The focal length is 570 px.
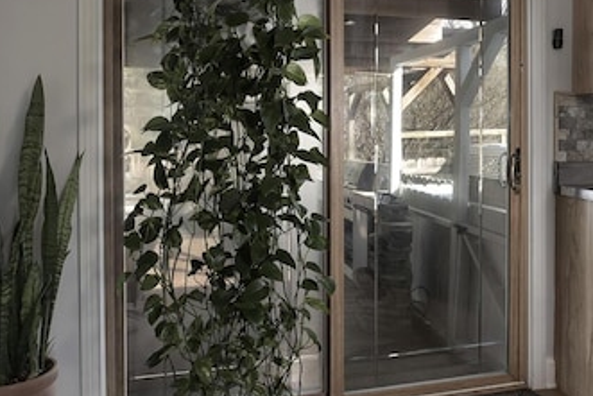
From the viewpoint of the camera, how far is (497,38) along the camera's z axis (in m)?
2.49

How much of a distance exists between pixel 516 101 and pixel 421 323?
1.10 meters

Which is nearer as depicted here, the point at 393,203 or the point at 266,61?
the point at 266,61

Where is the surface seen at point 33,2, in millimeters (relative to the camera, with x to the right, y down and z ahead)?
(-931, -699, 2019)

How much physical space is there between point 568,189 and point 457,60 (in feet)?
2.53

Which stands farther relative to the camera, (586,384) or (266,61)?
(586,384)

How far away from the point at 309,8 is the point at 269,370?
4.69 ft

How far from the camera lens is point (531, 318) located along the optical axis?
2.63 metres

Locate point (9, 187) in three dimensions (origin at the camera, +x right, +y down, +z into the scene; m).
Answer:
(-1.00, -0.05, 2.08)

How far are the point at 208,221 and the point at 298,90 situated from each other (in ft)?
2.55

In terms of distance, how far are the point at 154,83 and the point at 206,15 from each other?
28 centimetres

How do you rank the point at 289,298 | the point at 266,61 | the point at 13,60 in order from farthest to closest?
the point at 289,298, the point at 13,60, the point at 266,61

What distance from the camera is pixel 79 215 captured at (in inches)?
84.5

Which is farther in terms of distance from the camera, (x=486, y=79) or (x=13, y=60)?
(x=486, y=79)

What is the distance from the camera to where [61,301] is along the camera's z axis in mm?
2183

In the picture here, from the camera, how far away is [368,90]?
240cm

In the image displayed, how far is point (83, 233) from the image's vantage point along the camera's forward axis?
84.9 inches

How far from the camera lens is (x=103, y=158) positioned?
7.05ft

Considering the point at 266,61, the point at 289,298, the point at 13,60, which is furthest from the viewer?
the point at 289,298

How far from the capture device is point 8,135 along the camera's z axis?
6.76 ft

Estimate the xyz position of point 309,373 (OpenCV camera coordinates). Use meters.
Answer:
(0.06, 0.73, 2.54)

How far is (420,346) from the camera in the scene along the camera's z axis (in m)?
2.64

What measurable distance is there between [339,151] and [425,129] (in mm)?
423
